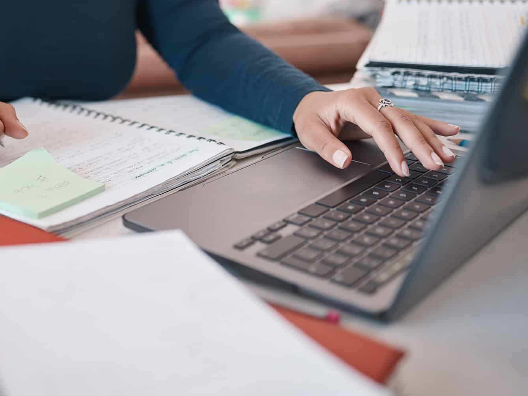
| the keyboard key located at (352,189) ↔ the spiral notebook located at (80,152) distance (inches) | 10.8 |
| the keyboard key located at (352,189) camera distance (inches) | 30.3 |
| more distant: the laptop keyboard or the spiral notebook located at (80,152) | spiral notebook |
